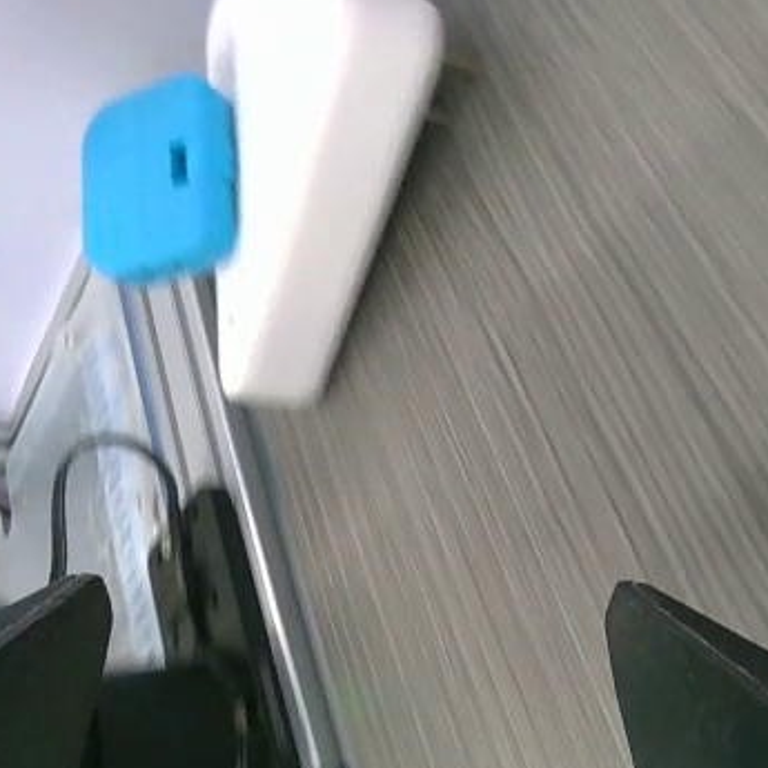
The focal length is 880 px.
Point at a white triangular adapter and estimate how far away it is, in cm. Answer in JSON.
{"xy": [321, 165], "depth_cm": 24.7}
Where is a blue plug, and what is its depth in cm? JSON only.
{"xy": [161, 176], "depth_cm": 29.3}
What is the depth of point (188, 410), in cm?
39.9
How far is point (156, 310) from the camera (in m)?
0.435
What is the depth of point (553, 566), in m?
0.223
